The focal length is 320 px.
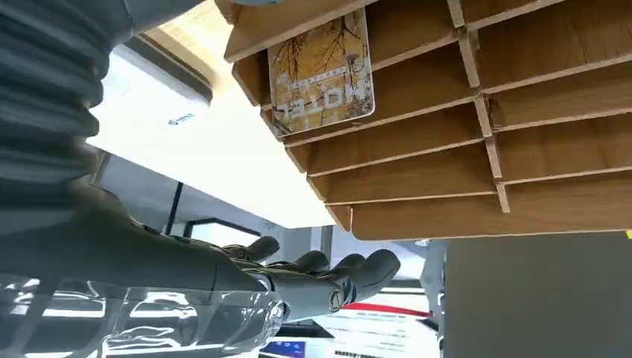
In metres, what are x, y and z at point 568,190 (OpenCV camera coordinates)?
(0.128, 0.004, 0.162)

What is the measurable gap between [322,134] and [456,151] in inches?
3.02

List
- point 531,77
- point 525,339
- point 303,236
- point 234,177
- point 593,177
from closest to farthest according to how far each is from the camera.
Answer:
point 531,77 → point 593,177 → point 525,339 → point 234,177 → point 303,236

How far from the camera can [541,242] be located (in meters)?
0.26

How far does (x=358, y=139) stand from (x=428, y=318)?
11.690 ft

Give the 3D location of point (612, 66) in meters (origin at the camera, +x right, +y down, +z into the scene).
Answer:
(0.114, -0.045, 0.123)

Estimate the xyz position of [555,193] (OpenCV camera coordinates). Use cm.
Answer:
(12.3, 0.6, 16.4)

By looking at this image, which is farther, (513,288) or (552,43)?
(513,288)

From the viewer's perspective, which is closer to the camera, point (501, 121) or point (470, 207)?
point (501, 121)

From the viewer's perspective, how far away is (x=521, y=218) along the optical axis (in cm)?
16.9

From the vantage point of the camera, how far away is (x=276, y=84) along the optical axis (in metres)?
0.16

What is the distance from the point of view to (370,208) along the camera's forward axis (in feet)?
0.72

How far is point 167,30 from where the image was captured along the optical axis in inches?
9.57

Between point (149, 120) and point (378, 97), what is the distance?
0.801 ft

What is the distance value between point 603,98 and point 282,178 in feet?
1.35

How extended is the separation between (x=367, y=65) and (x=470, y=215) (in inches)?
4.21

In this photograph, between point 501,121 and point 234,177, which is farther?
point 234,177

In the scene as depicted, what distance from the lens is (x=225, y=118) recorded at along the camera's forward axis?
348mm

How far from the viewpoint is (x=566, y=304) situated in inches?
9.40

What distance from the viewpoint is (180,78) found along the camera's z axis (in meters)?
0.26

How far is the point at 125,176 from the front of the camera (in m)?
2.76

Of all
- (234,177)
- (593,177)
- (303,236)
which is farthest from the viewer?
(303,236)

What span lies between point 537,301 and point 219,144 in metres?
0.36
